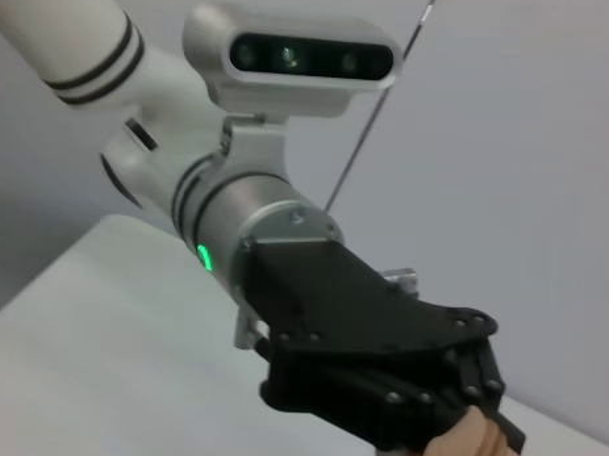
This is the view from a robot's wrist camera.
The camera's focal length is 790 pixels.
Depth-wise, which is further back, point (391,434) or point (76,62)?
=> point (76,62)
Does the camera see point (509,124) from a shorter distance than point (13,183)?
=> yes
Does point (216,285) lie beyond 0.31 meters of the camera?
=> yes
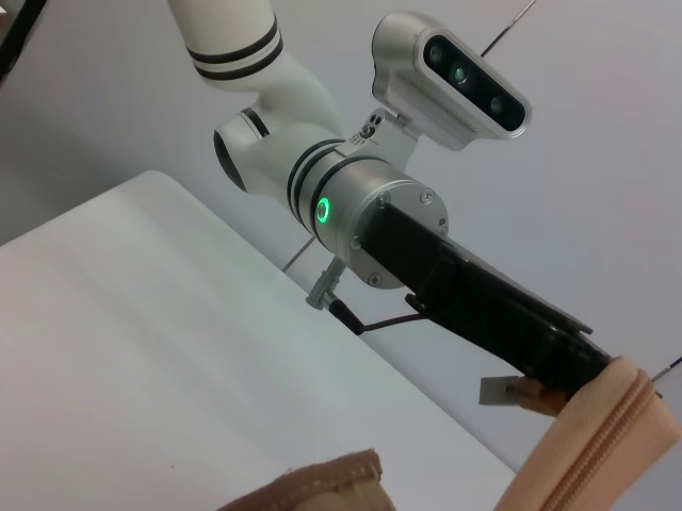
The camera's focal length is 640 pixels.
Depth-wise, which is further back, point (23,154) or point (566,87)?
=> point (23,154)
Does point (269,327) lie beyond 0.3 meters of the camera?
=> yes
